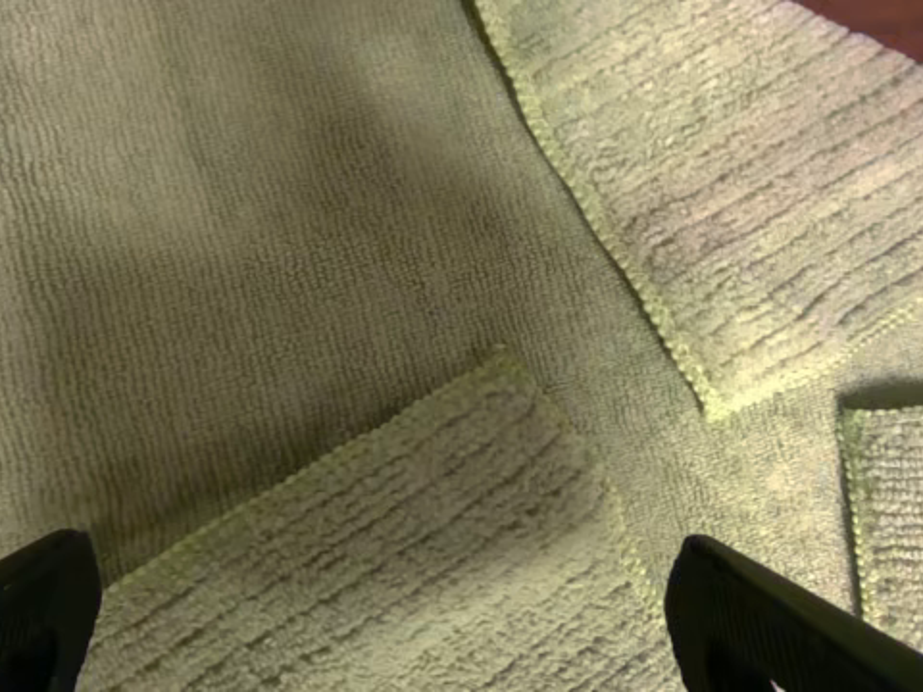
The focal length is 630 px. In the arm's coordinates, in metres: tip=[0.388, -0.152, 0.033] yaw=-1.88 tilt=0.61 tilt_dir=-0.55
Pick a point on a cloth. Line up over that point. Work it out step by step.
Cloth: pixel (914, 448)
Spot straight below the gripper: (345, 527)
Offset right in the image ≈ 0.141 m
Offset up in the image ≈ 0.017 m
Image right, in the arm's axes = (cos(yaw), sin(yaw)) = (cos(-1.88), sin(-1.88)) = (-0.304, -0.953)
Image up, in the arm's axes = (-sin(yaw), cos(yaw)) = (0.953, -0.304)
Move = offset right × image right + offset up × image up = 0.141 × (-0.304, -0.953) + 0.017 × (0.953, -0.304) = (-0.027, -0.140) m
New position = tip + move = (0.388, -0.152) + (-0.027, -0.140) = (0.361, -0.292) m
Length of the move = √((-0.027)² + (-0.140)²) = 0.143 m
Lined up already (within 0.02 m)? 0.143 ≥ 0.02, so no
